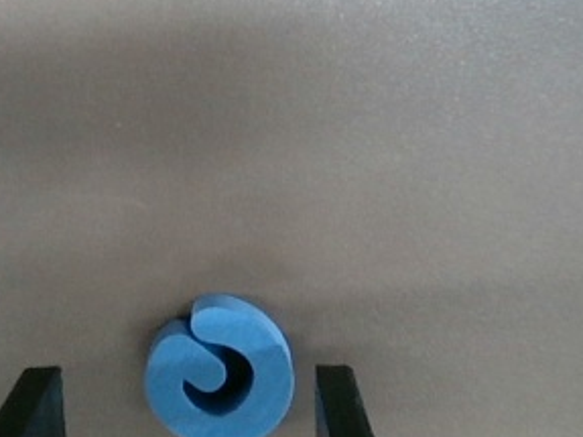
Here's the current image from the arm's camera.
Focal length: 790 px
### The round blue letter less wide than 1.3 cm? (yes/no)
No.

